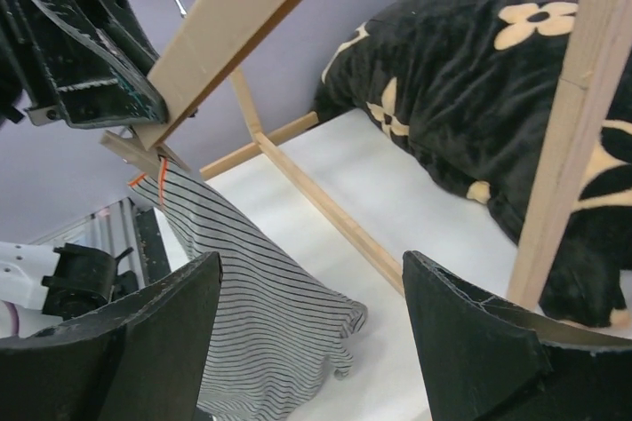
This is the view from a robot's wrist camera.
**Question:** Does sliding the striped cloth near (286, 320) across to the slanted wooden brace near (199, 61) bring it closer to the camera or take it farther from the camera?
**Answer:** Closer

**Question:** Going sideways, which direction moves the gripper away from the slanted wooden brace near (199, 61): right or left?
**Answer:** Right

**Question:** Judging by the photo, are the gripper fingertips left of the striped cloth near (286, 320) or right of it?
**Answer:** Right

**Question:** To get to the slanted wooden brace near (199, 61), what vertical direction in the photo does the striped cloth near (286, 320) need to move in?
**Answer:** Up

